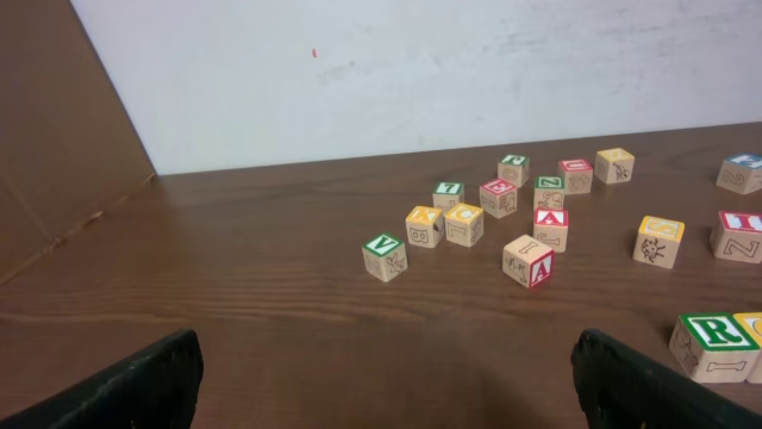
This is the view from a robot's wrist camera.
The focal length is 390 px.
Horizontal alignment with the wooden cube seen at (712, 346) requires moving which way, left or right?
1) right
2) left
1
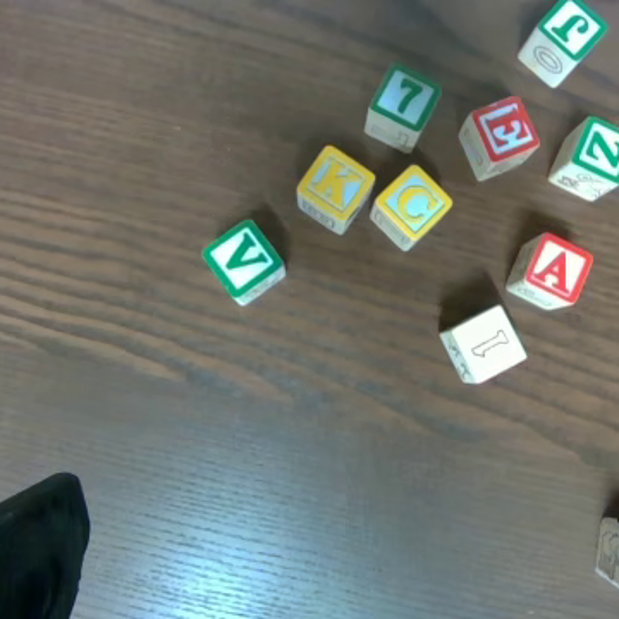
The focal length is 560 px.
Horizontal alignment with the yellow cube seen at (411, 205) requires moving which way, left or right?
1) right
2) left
1
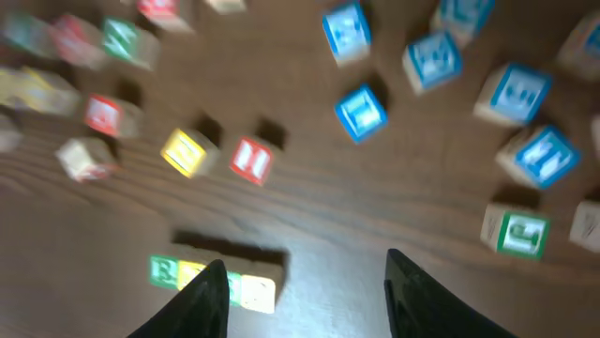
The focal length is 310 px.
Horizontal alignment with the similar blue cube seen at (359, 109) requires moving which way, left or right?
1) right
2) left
1
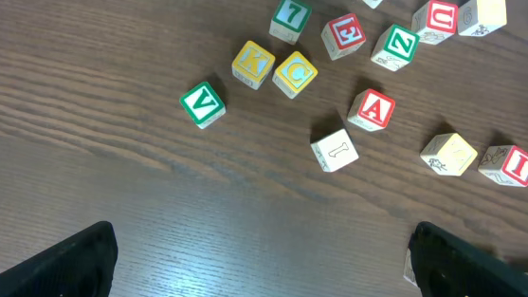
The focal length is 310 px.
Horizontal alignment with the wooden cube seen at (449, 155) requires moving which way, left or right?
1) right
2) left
1
